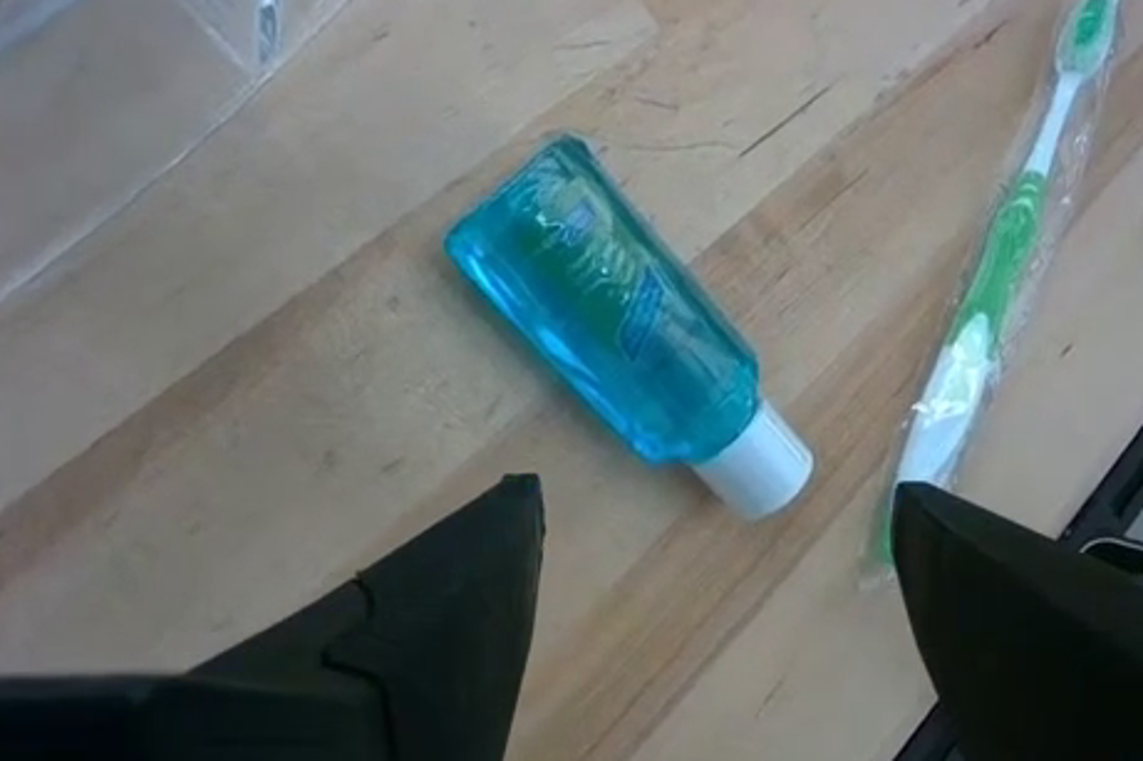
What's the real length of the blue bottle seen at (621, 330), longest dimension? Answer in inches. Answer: around 3.5 in
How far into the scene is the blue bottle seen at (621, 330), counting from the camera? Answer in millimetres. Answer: around 160 mm
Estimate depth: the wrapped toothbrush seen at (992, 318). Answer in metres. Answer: around 0.215 m
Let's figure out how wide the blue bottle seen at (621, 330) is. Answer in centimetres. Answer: around 3.4 cm
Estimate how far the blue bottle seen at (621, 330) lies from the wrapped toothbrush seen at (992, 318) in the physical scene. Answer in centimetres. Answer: around 11.3 cm
